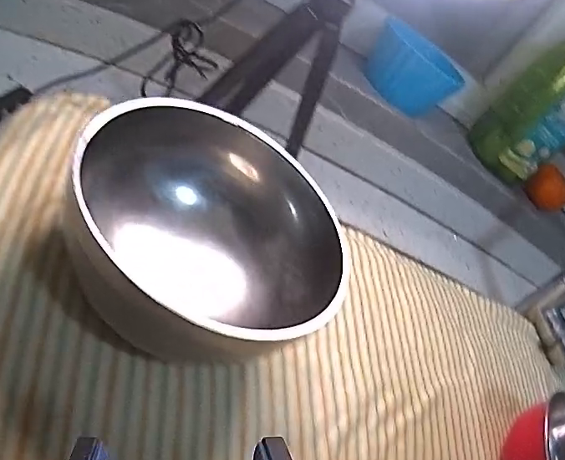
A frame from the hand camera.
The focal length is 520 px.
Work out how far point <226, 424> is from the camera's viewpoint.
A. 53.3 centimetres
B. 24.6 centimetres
B.
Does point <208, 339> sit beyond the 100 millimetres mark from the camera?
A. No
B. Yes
B.
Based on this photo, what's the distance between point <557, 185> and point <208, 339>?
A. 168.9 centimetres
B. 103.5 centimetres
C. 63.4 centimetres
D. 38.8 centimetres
C.
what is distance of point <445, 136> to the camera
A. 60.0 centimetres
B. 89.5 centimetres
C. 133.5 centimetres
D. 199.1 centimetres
A.
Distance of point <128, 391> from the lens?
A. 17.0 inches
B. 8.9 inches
B.
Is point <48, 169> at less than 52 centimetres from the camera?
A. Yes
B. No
A.
